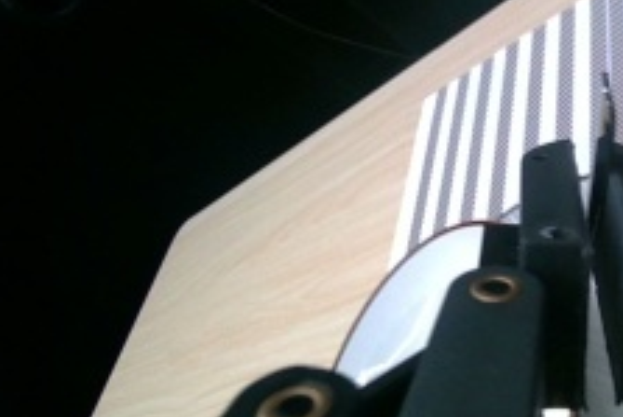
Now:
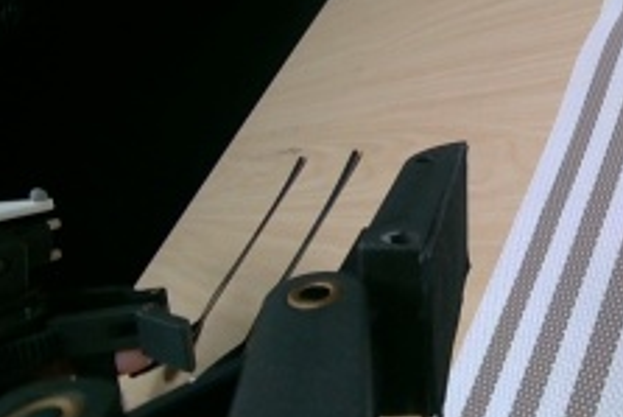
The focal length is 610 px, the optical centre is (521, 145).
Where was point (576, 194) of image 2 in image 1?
out of view
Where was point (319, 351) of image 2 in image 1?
on the gripper
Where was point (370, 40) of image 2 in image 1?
[176, 388]
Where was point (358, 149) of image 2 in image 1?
out of view
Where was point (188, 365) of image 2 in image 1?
out of view
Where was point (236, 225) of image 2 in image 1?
out of view
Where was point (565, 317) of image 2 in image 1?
out of view
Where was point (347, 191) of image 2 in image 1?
out of view
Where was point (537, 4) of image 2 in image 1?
hidden
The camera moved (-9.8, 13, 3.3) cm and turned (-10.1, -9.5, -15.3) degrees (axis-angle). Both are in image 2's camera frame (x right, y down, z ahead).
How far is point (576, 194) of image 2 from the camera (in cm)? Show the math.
In image 1: out of view, so can't triangulate
Depth: about 24.6 cm
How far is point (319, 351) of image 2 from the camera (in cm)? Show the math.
In image 1: it moves with the camera, so can't triangulate
Depth: about 5.8 cm
